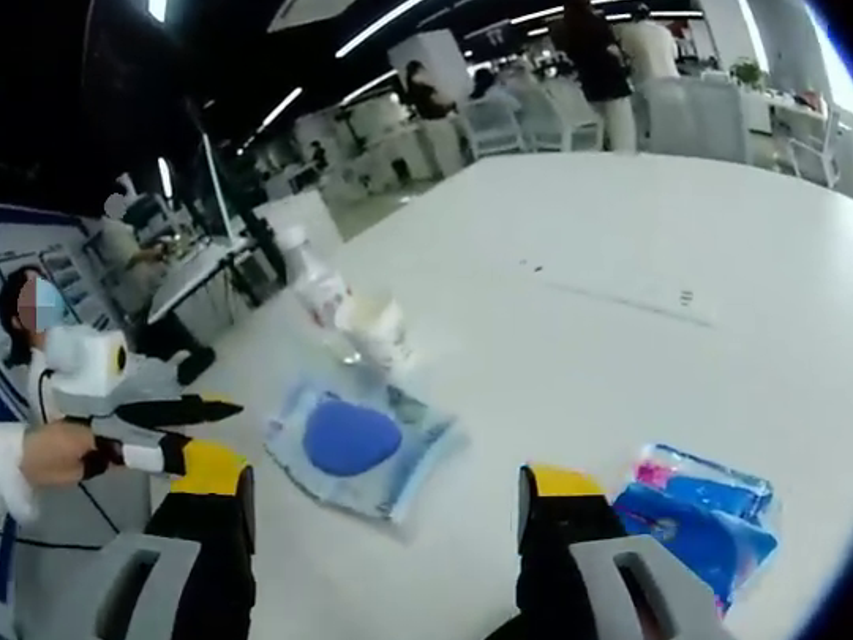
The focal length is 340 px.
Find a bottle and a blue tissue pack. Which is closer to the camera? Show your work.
Bottle: pixel (319, 285), depth ≈ 34.9 cm
Blue tissue pack: pixel (357, 446), depth ≈ 28.4 cm
Depths: 28.4 < 34.9
Closer: blue tissue pack
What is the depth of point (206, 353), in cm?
59.9
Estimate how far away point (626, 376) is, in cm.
22.4
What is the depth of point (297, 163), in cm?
456.3
